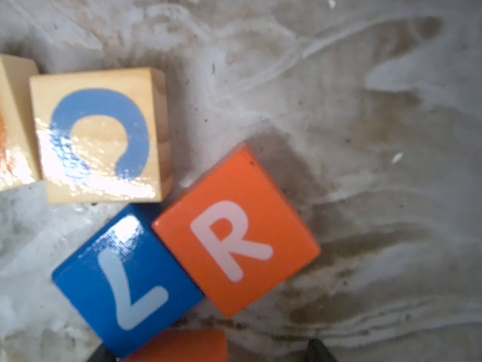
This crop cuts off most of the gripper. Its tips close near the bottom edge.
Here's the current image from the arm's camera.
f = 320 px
- Which way is the blue block at x=126, y=285, left or right of the gripper jaws?
- left
- Find the gripper-frame vertical offset from the pointing axis to the blue block at x=126, y=285. [cm]
- 2.8 cm up
